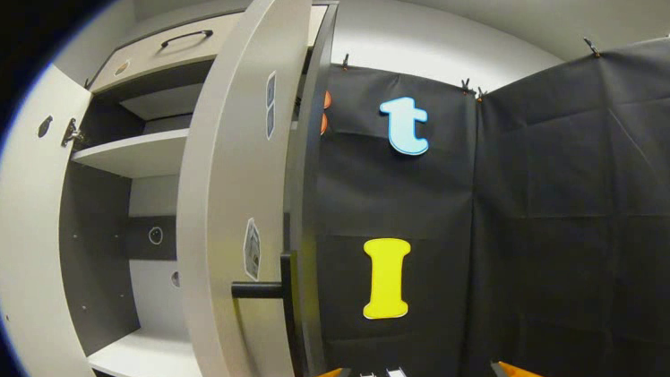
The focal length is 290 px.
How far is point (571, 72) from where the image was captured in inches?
26.59

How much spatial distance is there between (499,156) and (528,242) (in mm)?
410

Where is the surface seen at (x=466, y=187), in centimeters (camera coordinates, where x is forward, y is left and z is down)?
(107.4, -52.5, -1.7)

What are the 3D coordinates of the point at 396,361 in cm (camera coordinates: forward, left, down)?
(90.4, -20.2, 75.5)

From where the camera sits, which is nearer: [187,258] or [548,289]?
[187,258]

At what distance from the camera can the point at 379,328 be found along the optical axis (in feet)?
3.04

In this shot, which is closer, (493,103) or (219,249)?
(219,249)

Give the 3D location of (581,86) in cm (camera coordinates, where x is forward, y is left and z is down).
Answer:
(63.0, -74.4, -44.5)

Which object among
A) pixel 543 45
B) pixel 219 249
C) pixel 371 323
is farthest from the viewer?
pixel 543 45

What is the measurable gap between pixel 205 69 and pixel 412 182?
83.4 centimetres

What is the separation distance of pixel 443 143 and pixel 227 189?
1.10m

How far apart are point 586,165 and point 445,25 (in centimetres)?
136.7

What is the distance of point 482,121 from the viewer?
112.5 cm

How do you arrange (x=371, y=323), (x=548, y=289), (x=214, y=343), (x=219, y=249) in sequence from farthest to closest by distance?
(x=371, y=323) > (x=548, y=289) > (x=219, y=249) > (x=214, y=343)

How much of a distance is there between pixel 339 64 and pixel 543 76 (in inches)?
31.99

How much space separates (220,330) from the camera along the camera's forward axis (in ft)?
0.38

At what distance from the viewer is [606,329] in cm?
40.3

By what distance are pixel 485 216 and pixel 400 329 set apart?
0.60 meters

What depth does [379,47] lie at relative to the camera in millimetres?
1250

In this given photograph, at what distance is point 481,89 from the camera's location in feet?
4.17

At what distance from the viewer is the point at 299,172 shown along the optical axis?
1.179 ft

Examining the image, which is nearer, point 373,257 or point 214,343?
point 214,343

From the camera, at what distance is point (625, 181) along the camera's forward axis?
46.5 cm
